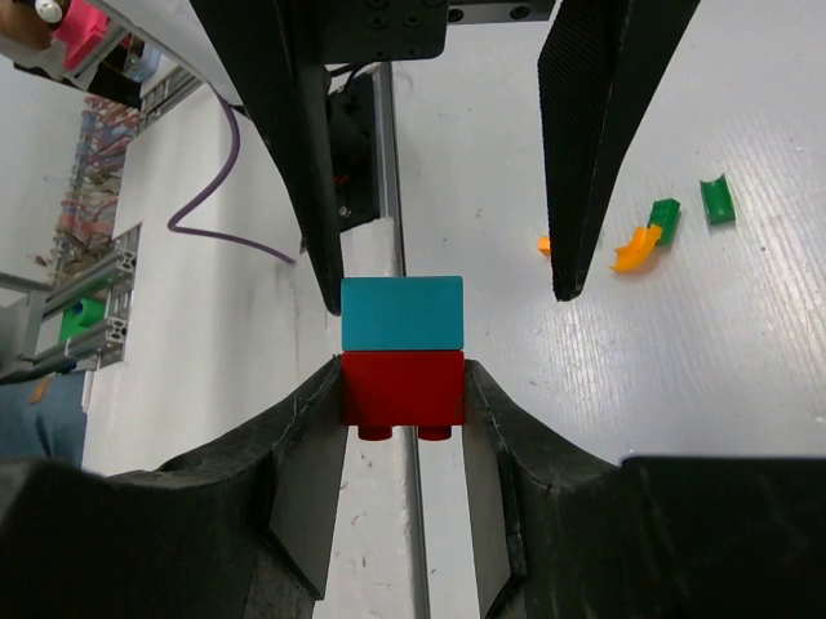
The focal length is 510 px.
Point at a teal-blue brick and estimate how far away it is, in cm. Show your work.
Position in the image: (389, 312)
Opposite edges: (342, 314), (462, 313)
Size in the image = √((462 - 342)² + (314 - 313)²) = 120 px
True size ≈ 3.1 cm
Depth = focal length · true size / size in the image = 510 · 3.1 / 120 = 13.2 cm
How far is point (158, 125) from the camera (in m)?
0.918
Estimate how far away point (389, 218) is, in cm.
51.7
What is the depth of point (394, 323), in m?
0.130
